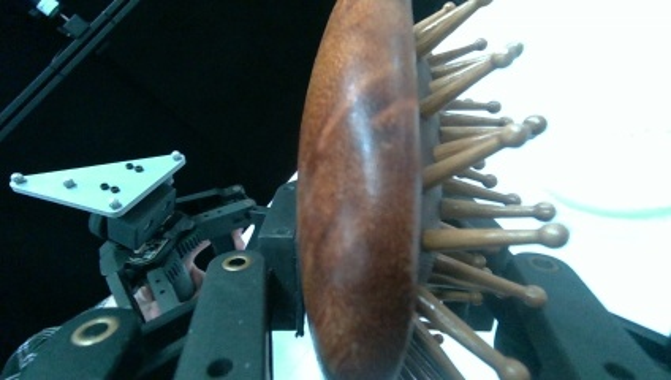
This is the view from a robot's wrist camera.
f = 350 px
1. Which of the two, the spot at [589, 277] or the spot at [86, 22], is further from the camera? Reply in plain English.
The spot at [86, 22] lies farther out.
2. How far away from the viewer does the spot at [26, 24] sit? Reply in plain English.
Depth: 33 in.
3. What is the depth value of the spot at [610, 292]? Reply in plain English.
8 in from the camera.
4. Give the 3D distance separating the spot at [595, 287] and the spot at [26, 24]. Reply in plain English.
Close to 48 in.
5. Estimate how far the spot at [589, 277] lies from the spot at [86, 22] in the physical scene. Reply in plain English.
Straight line: 45 in.
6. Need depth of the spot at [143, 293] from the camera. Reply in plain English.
Somewhere near 9 in.
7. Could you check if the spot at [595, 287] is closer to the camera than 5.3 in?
no
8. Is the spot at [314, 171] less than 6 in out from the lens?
yes
